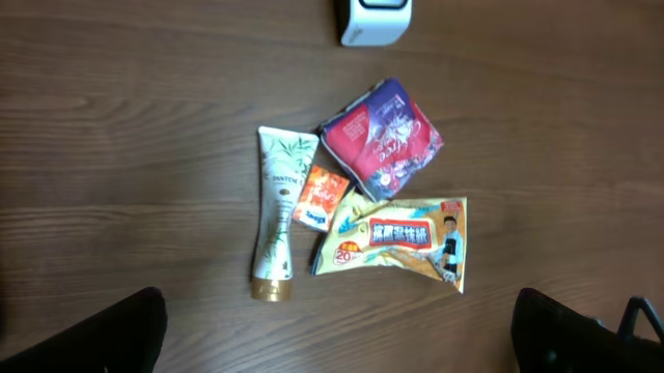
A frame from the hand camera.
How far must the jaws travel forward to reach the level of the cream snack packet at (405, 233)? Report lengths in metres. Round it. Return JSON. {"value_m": 0.32}
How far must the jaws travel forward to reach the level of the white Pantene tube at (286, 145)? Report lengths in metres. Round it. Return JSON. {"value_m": 0.34}
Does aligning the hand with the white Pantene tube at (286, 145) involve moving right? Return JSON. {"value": false}
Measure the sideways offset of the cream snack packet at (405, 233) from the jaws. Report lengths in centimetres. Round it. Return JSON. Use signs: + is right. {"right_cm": 10}
